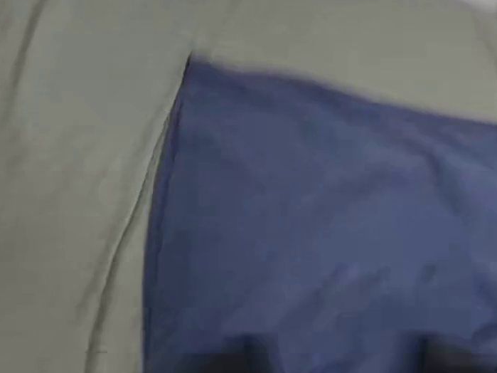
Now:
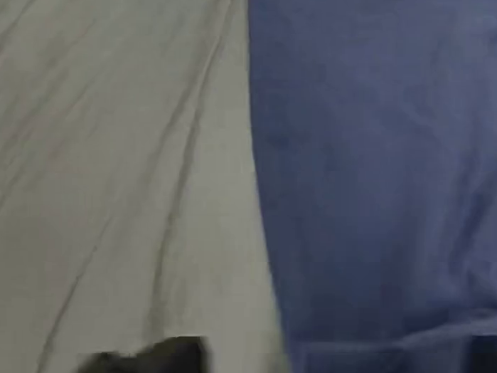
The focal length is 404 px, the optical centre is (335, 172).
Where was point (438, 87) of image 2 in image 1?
[350, 269]
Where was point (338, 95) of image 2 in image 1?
[243, 282]
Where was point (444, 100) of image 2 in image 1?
[352, 286]
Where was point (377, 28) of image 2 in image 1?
[300, 192]
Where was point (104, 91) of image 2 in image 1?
[23, 252]
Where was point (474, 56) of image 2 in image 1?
[398, 224]
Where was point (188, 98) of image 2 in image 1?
[97, 274]
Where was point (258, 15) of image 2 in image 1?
[180, 171]
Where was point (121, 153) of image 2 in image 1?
[33, 328]
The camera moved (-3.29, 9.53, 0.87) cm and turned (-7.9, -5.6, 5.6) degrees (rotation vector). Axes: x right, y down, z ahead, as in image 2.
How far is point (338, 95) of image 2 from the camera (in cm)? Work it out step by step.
Match in image 1: (243, 282)
Lens distortion: small
Corrected for the turn = (243, 282) rotated by (7.9, 5.6, -5.6) degrees = (294, 229)
Disparity in y = 229 - 95 = 134 px
Pixels from centre = 229 - 172 = 57 px
Depth = (focal length * move down - pixels from centre * move ahead) / disparity = (404 * 9.53 - 57 * 0.87) / 134 = (3850.12 - 49.59) / 134 = 3800.53 / 134 = 28.4 cm
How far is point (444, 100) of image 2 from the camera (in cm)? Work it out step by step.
Match in image 1: (352, 286)
Lens distortion: small
Corrected for the turn = (352, 286) rotated by (7.9, 5.6, -5.6) degrees = (399, 225)
Disparity in y = 225 - 100 = 125 px
Pixels from centre = 225 - 172 = 53 px
Depth = (focal length * move down - pixels from centre * move ahead) / disparity = (404 * 9.53 - 53 * 0.87) / 125 = (3850.12 - 46.11) / 125 = 3804.01 / 125 = 30.4 cm
